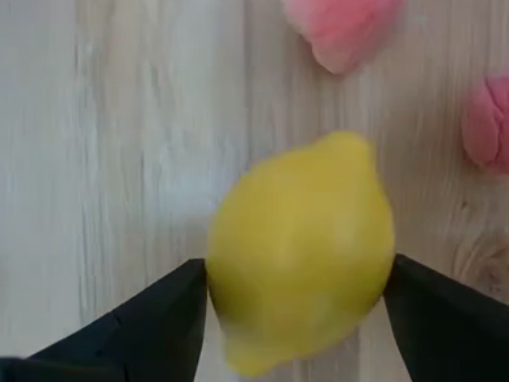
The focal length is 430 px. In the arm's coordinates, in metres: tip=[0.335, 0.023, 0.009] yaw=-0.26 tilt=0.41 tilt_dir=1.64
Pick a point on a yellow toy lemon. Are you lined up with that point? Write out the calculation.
Yellow toy lemon: pixel (302, 252)
Where the gripper would land: (292, 275)
Error right in the image: about 0.003 m
Error up in the image: about 0.008 m
Image right, in the arm's axes = (cos(yaw), sin(yaw)) = (cos(-0.26), sin(-0.26)) = (0.966, -0.257)
Image up, in the arm's axes = (-sin(yaw), cos(yaw)) = (0.257, 0.966)
Move = error right * image right + error up * image up = 0.003 * (0.966, -0.257) + 0.008 * (0.257, 0.966) = (0.005, 0.007) m
Target = tip + move = (0.335, 0.023) + (0.005, 0.007) = (0.340, 0.030) m
Length of the move = sqrt(0.005^2 + 0.007^2) = 0.009 m
Lined up (within 0.02 m)? 0.009 < 0.02, so yes
